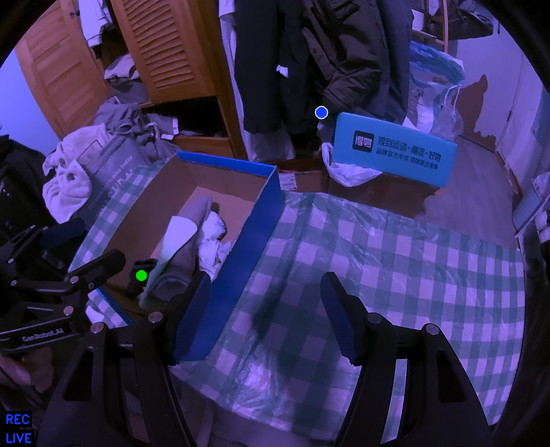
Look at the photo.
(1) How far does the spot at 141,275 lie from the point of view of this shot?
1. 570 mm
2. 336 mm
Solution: 2. 336 mm
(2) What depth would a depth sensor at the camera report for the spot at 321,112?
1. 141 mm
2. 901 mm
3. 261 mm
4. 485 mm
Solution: 4. 485 mm
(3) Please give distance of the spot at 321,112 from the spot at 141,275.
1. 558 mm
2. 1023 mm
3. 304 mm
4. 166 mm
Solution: 1. 558 mm
